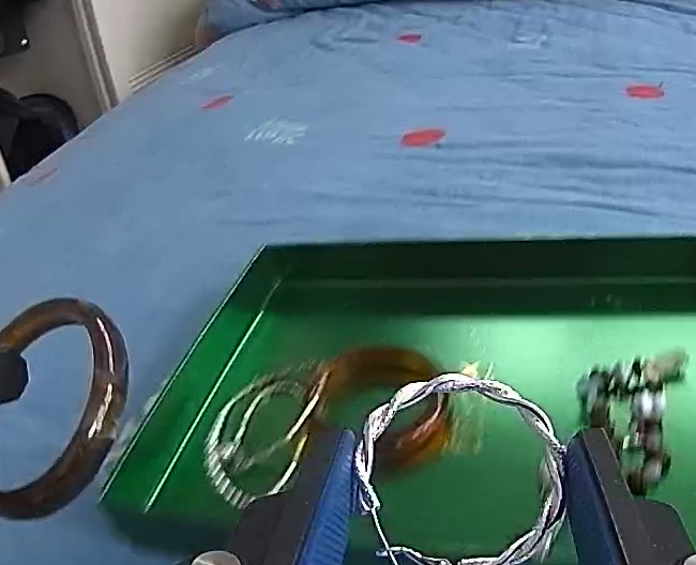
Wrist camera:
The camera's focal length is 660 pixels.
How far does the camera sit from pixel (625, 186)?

Around 0.481 metres.

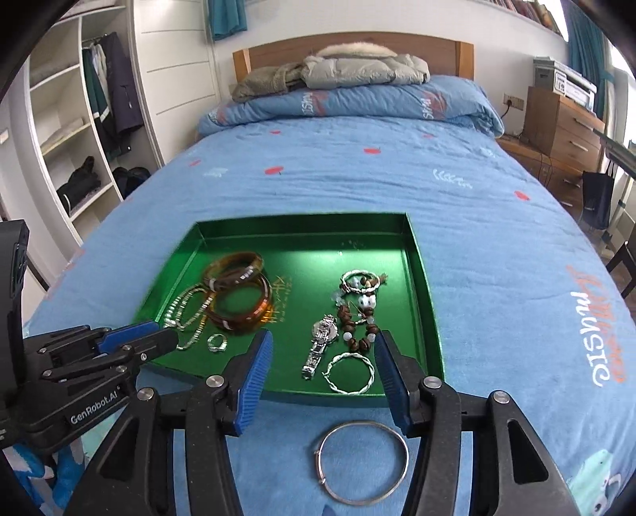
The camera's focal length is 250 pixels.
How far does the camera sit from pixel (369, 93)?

Around 0.869 metres.

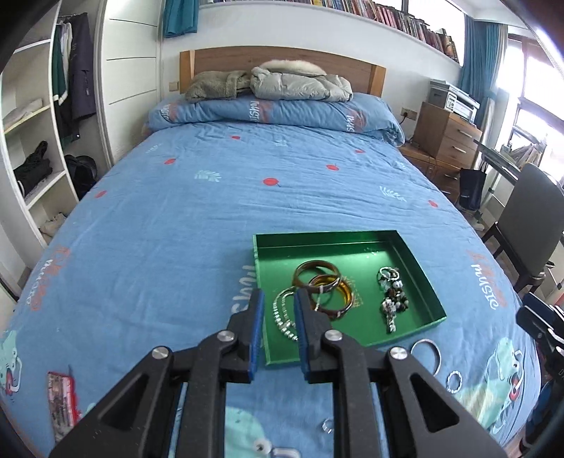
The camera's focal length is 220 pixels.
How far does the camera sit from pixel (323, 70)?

Around 1.087 metres.

